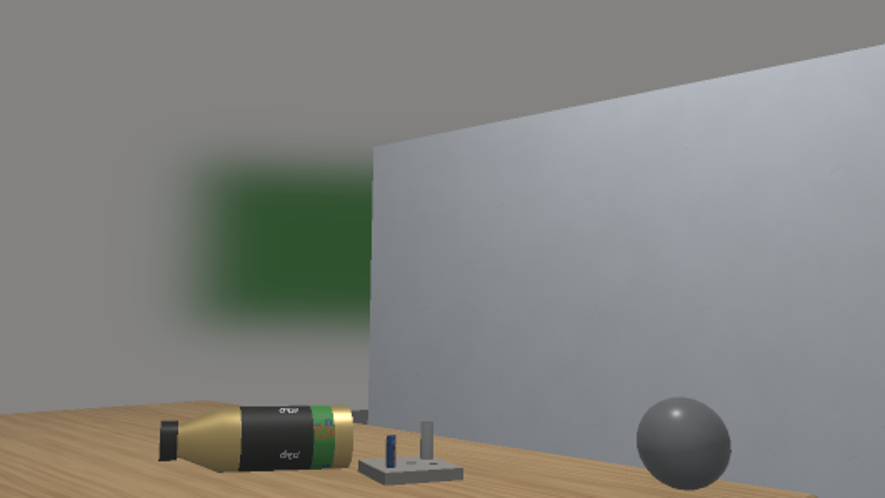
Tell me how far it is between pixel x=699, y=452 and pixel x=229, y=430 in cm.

34.5

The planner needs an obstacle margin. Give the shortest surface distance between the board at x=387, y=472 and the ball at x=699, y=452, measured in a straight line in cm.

13.2

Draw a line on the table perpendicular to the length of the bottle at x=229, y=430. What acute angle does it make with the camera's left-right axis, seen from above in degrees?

71

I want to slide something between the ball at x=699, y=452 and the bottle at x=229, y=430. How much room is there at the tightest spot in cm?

21.8

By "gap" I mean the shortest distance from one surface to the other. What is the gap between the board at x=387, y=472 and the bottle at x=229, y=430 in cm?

0.6

